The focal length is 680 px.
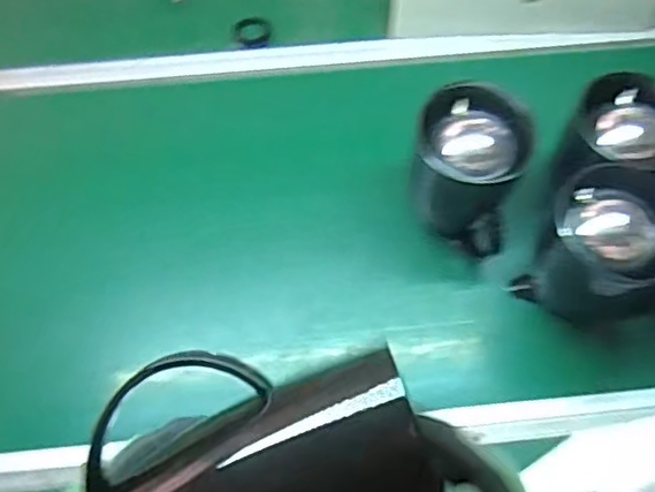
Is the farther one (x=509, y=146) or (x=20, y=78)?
(x=20, y=78)

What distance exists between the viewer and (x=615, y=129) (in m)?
0.76

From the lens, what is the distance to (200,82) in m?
1.03

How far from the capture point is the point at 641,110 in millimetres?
760

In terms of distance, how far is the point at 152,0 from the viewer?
1042mm

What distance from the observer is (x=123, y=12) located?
1053mm

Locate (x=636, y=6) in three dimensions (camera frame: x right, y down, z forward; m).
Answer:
(0.462, -0.361, 1.008)

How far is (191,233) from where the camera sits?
3.138ft

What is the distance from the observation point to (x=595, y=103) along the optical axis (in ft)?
2.53

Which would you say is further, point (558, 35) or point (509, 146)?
point (558, 35)

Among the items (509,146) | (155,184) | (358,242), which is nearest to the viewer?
(509,146)

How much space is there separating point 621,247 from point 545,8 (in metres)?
0.46

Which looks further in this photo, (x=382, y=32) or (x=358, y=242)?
(x=382, y=32)

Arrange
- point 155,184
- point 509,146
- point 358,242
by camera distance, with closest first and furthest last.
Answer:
point 509,146
point 358,242
point 155,184

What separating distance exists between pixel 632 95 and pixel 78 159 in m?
0.74

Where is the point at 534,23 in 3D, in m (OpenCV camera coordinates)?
(0.313, -0.338, 1.015)

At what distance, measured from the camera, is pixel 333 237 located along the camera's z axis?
2.987 feet

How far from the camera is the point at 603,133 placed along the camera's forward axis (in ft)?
2.51

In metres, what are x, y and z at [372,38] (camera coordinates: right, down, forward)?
(0.069, -0.325, 1.040)

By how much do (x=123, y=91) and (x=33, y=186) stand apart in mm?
192

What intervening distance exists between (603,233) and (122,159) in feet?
2.20

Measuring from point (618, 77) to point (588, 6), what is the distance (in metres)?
0.29

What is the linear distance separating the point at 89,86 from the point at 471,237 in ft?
1.96
